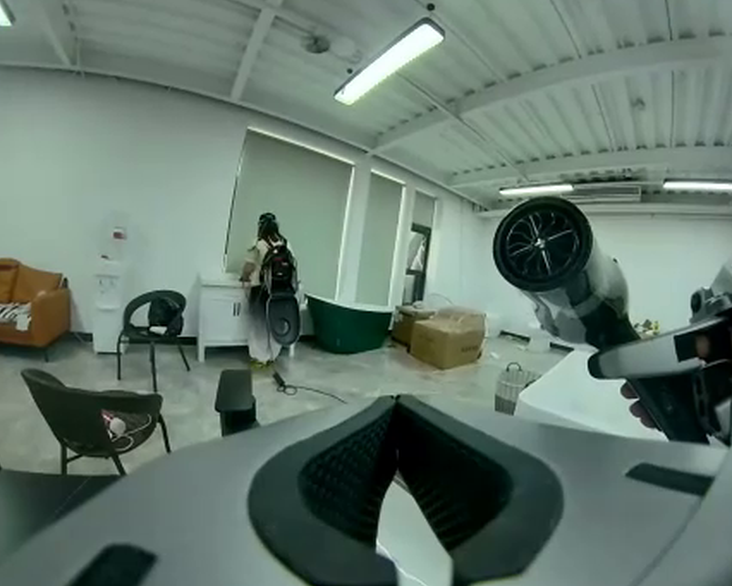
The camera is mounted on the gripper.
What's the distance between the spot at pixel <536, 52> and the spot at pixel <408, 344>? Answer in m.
3.49 meters
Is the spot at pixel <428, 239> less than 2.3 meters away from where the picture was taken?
no
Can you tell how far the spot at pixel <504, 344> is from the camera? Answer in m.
4.05 meters
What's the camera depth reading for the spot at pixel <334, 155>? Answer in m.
3.28 meters
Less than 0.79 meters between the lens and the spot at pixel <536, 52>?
no
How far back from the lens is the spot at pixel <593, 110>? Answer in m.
1.59 meters
